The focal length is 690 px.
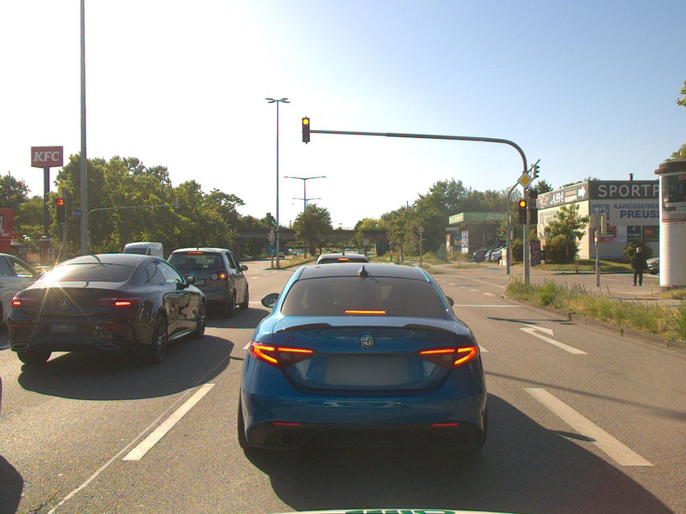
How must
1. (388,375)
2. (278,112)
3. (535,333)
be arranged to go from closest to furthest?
1. (388,375)
2. (535,333)
3. (278,112)

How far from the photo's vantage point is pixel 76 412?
263 inches

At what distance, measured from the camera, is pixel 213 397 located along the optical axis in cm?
725

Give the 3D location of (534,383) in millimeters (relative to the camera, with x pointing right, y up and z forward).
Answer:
(2303, -1452, 8287)

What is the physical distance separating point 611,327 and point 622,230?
144ft

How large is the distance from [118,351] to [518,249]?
186ft

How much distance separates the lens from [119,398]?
7368mm

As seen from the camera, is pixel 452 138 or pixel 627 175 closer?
pixel 452 138

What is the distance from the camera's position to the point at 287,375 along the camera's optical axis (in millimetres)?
4578

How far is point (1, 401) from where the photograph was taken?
16.9 ft

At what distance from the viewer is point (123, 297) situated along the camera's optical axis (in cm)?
876

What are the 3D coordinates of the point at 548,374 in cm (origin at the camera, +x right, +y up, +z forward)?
(268, -146, 897)

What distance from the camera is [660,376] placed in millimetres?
8877

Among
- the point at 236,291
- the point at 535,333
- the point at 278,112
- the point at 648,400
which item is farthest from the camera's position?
the point at 278,112

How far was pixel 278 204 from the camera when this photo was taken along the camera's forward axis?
6160 cm

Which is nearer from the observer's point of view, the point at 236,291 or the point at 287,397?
the point at 287,397

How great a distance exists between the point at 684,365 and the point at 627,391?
255 centimetres

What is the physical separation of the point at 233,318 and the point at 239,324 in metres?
1.59

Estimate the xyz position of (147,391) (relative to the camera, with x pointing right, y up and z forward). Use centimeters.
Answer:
(-217, -142, 774)

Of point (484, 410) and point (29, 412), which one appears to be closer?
point (484, 410)

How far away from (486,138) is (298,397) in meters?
21.3

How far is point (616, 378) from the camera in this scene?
861cm

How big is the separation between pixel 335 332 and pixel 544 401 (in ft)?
11.6
